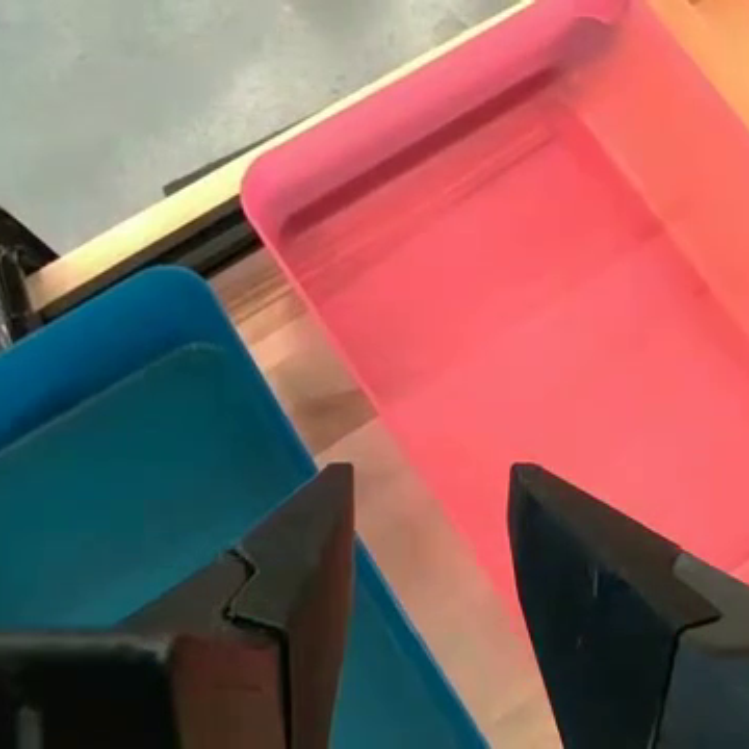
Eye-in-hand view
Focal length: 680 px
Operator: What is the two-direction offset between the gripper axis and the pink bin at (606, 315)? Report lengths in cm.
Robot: Right: 9.4 centimeters, down: 2.3 centimeters
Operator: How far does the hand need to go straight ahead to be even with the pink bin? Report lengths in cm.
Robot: 21.0 centimeters
